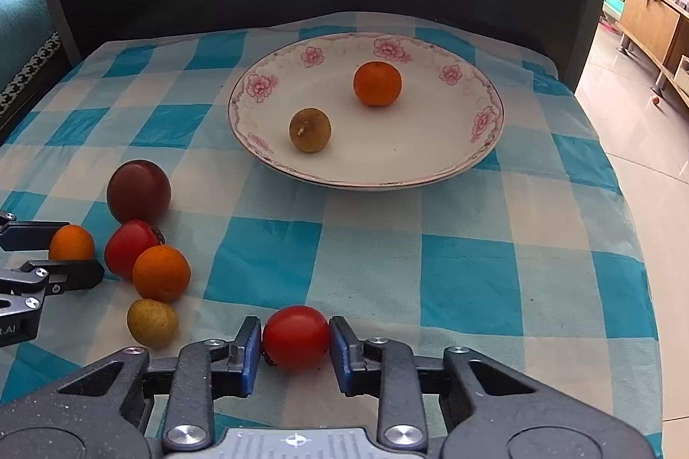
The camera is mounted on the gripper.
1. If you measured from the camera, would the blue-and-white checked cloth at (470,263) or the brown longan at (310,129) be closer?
The blue-and-white checked cloth.
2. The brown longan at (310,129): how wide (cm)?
2.7 cm.
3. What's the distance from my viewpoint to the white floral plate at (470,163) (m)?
0.179 m.
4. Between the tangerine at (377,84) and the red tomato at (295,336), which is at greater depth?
The tangerine.
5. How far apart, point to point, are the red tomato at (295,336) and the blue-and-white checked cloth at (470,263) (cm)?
11.1 cm.
